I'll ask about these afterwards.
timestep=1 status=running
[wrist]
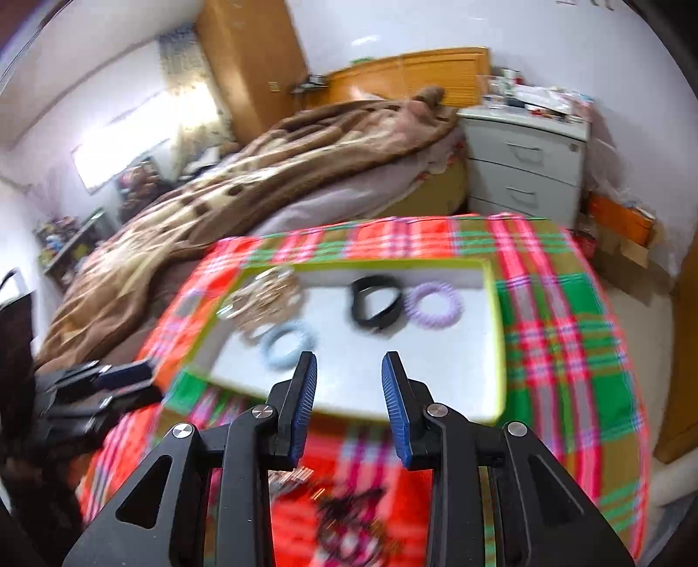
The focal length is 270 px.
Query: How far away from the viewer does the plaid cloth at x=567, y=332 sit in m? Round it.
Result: 0.18
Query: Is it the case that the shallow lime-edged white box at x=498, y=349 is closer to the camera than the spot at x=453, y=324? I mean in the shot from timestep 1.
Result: Yep
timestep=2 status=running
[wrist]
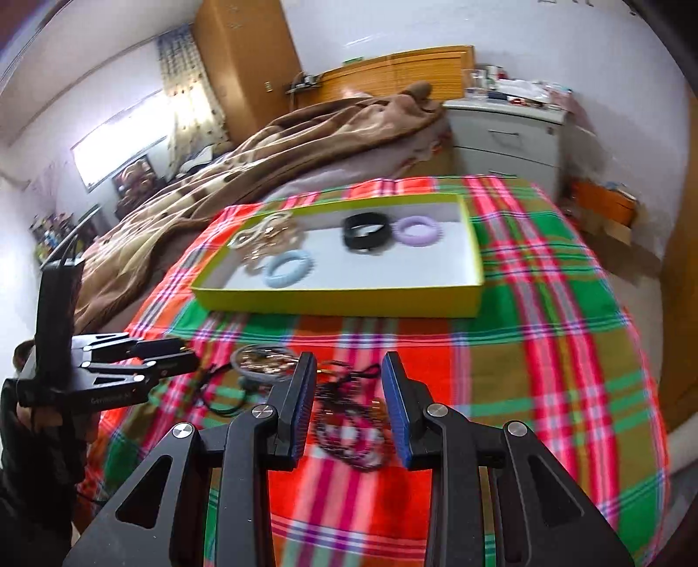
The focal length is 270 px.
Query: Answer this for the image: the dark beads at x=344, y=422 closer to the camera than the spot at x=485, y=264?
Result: Yep
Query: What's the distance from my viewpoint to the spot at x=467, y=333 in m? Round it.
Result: 0.18
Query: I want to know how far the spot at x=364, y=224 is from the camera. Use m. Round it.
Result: 0.30
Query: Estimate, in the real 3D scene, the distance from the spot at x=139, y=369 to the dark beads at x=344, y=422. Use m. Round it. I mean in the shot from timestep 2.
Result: 0.16
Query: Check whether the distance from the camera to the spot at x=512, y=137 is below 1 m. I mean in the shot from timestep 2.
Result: Yep
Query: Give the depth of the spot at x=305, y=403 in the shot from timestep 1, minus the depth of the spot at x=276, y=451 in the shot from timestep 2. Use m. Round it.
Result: 0.02
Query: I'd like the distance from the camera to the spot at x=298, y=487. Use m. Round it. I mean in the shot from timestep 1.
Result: 0.16
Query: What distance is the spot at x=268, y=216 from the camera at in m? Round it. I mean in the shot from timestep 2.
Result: 0.33
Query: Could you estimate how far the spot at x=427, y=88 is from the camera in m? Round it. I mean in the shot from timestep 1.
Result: 0.72
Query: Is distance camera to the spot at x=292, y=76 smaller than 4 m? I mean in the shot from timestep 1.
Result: Yep
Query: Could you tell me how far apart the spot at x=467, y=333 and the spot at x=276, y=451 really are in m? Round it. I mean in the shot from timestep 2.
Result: 0.16
